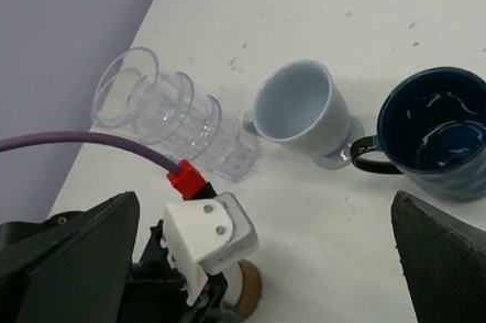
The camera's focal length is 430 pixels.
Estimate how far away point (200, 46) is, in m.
0.692
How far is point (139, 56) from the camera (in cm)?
42.2
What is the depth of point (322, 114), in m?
0.371
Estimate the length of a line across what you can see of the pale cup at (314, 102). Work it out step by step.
True span ≈ 7.6 cm
Endpoints: (291, 150), (329, 74)
Span in the image = √((329 - 291)² + (150 - 74)²) = 85 px
